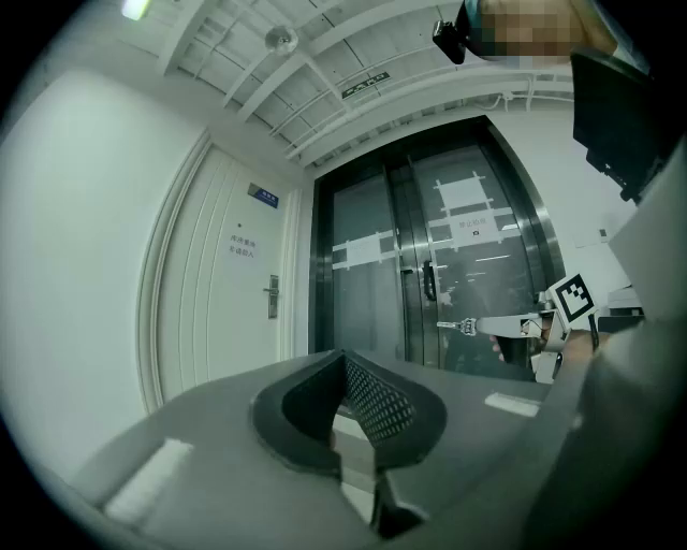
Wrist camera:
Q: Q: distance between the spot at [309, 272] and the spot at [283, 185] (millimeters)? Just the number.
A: 877
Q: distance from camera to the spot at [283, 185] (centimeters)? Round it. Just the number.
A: 139
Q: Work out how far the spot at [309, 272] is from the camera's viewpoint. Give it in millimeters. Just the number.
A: 1509
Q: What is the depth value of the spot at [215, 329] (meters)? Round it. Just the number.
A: 0.79
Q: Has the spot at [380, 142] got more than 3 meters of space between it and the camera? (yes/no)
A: No
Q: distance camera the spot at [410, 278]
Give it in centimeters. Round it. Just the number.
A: 109
